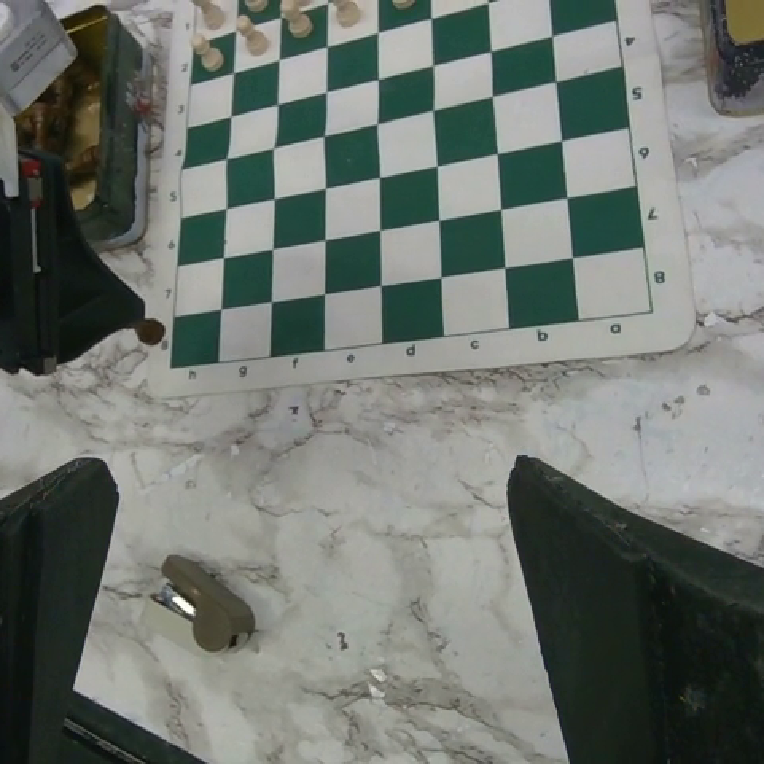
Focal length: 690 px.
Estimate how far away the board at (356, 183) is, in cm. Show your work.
Actual size ~ 33.4 cm
Edge pixels: (160, 201), (670, 156)
Apparent size = sqrt((670 - 160)**2 + (201 - 156)**2) = 512 px
Distance from the camera = focal length * actual size / apparent size = 690 * 33.4 / 512 = 45.0 cm
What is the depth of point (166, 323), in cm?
47.6
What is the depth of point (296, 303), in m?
0.442
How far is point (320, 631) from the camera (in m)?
0.389
